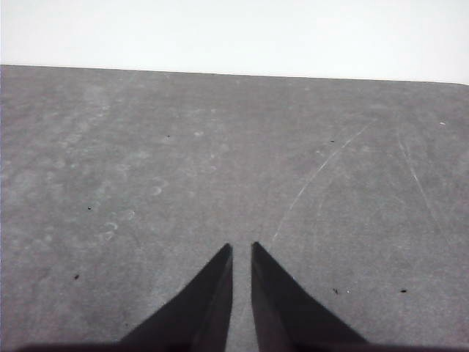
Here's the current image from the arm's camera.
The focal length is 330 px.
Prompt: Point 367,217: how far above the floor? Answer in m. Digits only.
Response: 0.000

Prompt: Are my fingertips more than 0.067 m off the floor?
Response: yes

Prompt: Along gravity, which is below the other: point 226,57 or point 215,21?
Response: point 226,57

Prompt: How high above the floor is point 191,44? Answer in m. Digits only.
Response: 0.057

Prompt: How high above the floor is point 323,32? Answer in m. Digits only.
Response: 0.092

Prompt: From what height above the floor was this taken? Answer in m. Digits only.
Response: 0.211

